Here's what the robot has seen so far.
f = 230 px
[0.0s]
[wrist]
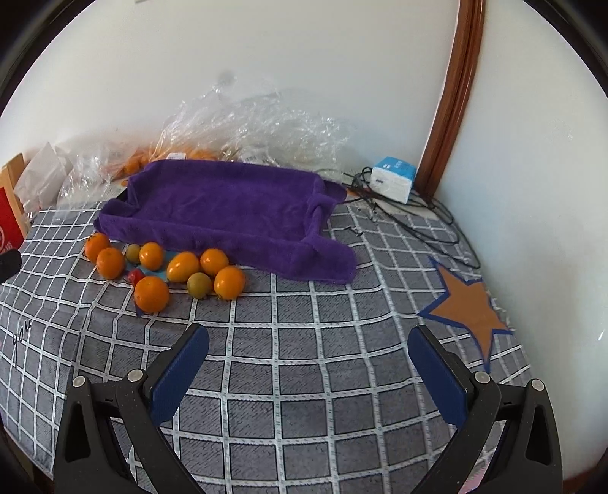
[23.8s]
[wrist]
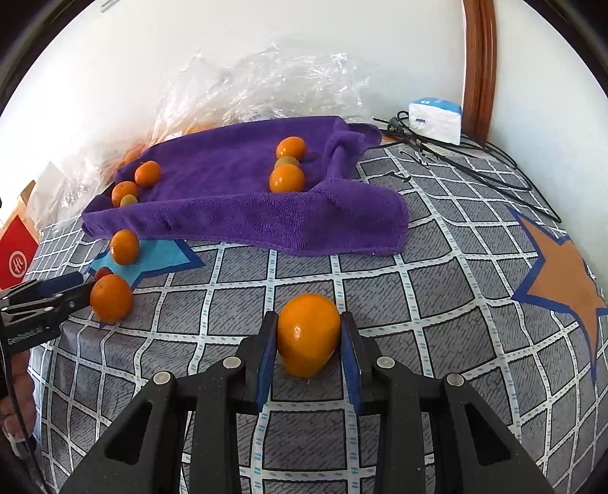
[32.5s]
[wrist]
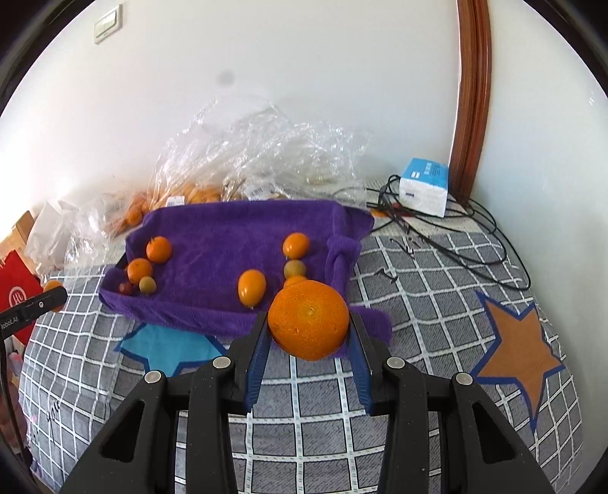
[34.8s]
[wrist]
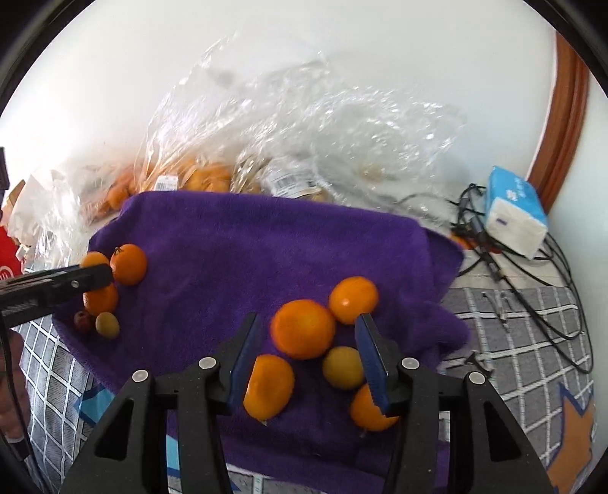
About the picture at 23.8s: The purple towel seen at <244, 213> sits 159 mm from the camera.
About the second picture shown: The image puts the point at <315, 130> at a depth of 279 mm.
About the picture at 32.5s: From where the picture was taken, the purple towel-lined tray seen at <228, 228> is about 360 mm away.
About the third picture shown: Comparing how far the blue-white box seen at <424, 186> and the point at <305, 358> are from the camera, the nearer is the point at <305, 358>.
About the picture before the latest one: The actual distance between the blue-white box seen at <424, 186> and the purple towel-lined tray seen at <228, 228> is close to 333 mm.
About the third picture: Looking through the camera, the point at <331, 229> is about 326 mm away.
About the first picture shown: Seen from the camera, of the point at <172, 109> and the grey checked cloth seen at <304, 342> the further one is the point at <172, 109>.
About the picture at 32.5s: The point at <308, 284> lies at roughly 114 mm from the camera.
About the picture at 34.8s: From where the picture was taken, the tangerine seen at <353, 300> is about 152 mm away.
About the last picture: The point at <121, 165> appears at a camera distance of 276 mm.
